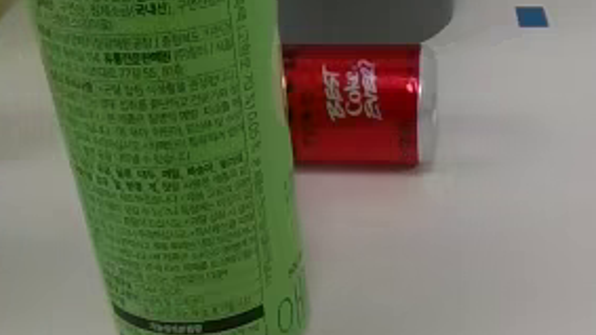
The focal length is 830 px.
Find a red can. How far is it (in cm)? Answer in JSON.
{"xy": [333, 104], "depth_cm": 34.7}
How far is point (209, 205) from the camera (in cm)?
22.5
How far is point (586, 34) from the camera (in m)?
0.512
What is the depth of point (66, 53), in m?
0.200
